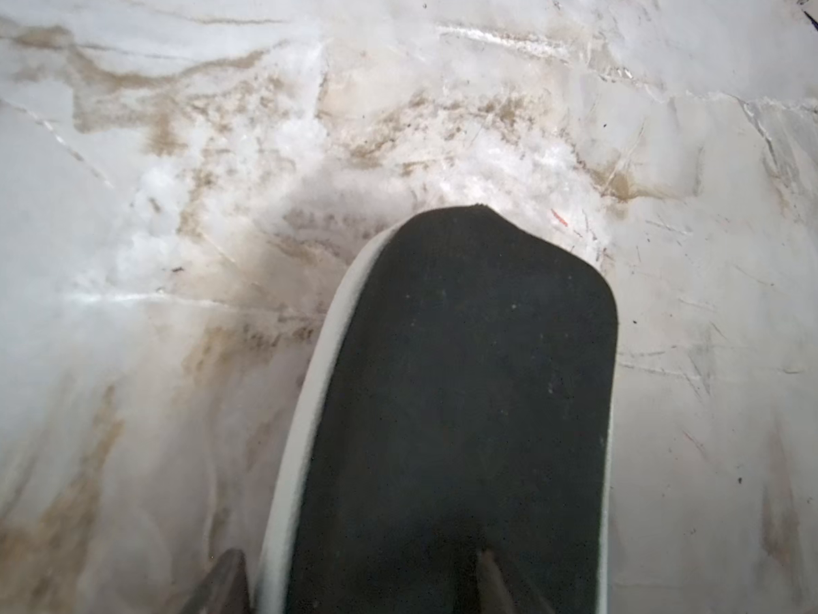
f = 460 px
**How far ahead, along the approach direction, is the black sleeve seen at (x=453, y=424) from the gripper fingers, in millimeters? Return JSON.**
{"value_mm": 15}

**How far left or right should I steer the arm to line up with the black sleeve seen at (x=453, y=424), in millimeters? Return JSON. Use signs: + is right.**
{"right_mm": 18}

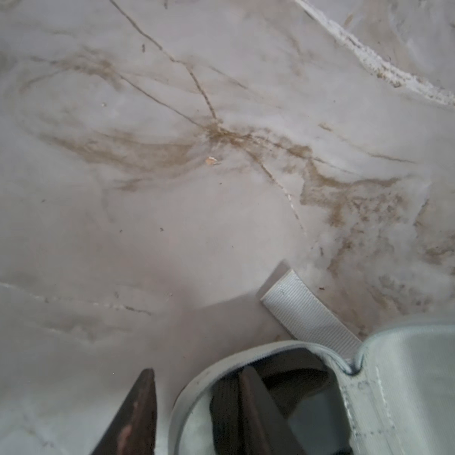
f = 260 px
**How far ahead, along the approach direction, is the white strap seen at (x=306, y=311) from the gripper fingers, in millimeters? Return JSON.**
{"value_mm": 37}

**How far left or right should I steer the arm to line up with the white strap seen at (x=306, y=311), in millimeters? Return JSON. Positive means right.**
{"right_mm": 53}

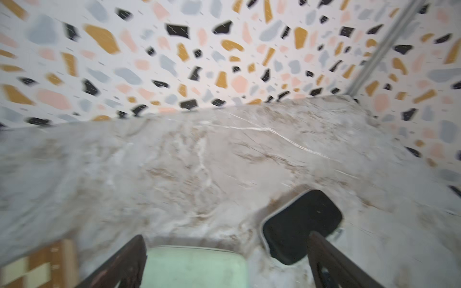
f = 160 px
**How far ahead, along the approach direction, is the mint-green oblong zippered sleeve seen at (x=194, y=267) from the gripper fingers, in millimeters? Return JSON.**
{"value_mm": 85}

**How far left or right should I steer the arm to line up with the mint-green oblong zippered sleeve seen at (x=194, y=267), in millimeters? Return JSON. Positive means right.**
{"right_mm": -52}

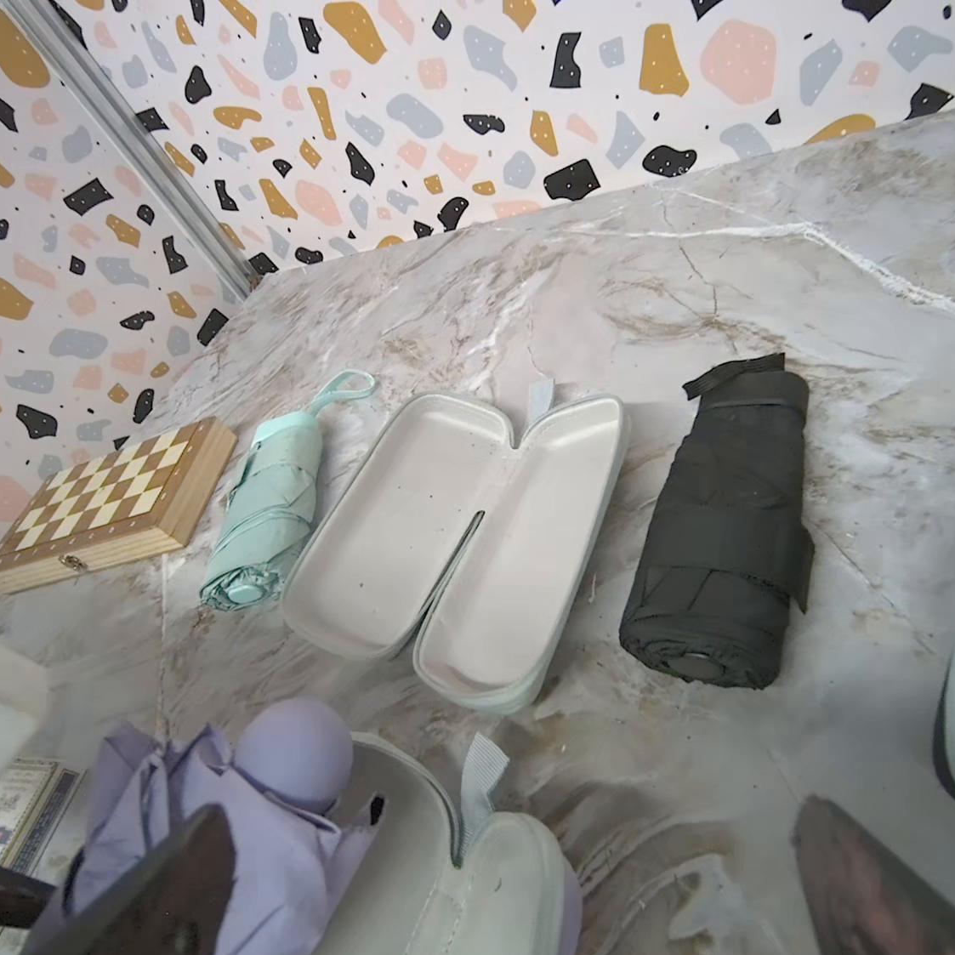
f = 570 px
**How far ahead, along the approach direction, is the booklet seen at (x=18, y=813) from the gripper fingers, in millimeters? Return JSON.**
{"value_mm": 164}

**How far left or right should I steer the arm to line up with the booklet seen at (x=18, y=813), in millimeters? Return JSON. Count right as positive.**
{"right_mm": -299}

